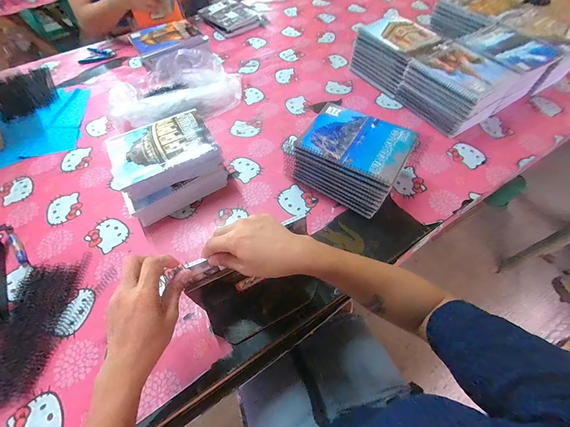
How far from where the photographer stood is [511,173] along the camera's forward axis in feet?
2.10

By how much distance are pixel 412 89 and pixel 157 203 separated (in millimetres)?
696

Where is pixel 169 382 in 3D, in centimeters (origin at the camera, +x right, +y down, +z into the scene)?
(-18.0, 26.4, 40.8)

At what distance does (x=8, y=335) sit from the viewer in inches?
17.66

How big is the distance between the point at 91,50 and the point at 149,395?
3.798ft

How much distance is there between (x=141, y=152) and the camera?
0.52 m

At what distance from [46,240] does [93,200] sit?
0.386ft

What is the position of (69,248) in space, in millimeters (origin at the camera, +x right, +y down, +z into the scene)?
(-442, 73, 538)

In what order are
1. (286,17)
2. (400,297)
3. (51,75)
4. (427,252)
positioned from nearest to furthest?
(400,297)
(51,75)
(286,17)
(427,252)

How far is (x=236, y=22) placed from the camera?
0.99 meters

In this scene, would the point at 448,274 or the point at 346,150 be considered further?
the point at 448,274

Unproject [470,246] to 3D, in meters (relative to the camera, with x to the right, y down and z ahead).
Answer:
(1.016, 0.182, 1.437)

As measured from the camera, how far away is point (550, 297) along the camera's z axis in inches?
52.58

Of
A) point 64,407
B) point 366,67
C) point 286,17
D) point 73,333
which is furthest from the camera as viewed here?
point 286,17

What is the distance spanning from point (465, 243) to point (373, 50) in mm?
1221

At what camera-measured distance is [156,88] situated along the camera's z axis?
0.79 meters

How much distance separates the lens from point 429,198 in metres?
0.58

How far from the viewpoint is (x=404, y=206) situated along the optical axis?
0.56 m

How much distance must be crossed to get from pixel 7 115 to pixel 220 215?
77.4 cm

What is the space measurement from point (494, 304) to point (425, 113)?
1.39 metres

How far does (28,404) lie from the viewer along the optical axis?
40.0 centimetres

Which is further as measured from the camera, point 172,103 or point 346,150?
point 172,103

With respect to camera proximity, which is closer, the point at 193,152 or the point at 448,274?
the point at 193,152
